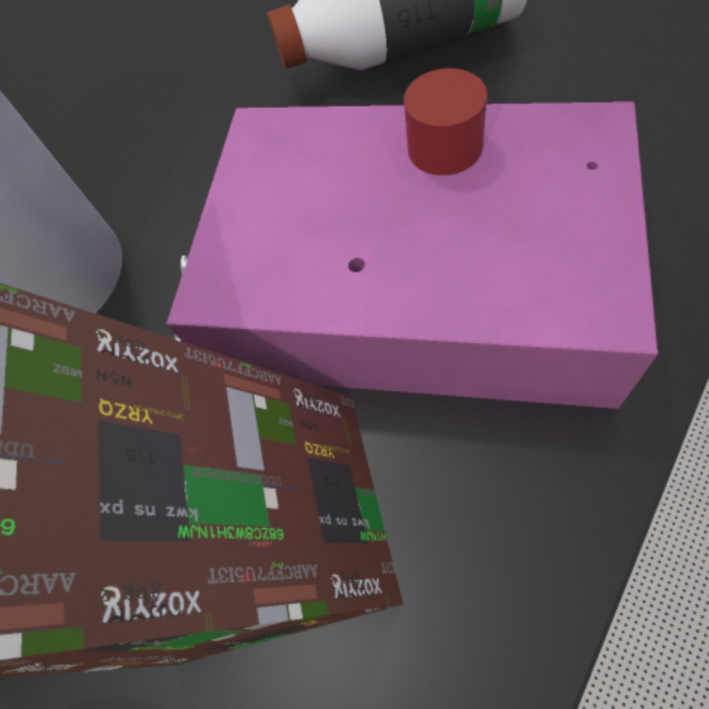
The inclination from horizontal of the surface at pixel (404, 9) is 67 degrees.
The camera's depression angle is 62 degrees.
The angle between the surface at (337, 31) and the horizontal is 72 degrees.
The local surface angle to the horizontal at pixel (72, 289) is 90 degrees.
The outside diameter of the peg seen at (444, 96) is 3.2 cm.
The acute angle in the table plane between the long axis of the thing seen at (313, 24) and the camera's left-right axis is 17 degrees.
